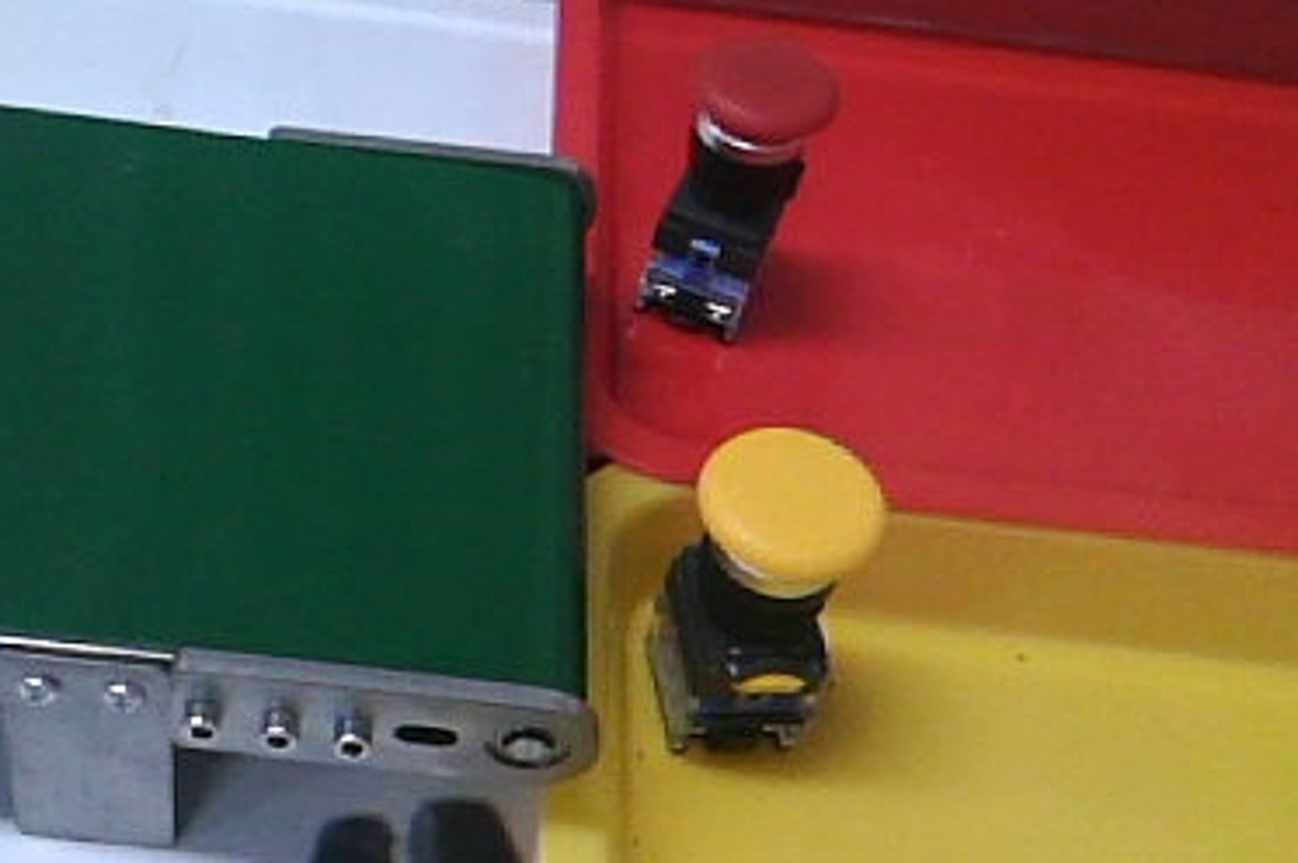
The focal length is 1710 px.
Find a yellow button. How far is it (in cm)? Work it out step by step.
Pixel: (784, 499)
Opposite edges: (745, 437), (838, 576)
Apparent size = sqrt((838 - 745)**2 + (576 - 437)**2) = 167 px
Actual size ~ 3.5 cm
Distance = focal length * actual size / apparent size = 1710 * 3.5 / 167 = 35.8 cm
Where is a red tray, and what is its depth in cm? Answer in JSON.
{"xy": [1150, 255], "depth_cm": 51.9}
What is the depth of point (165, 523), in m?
0.34
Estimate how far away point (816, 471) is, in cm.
35.0
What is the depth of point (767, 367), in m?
0.47
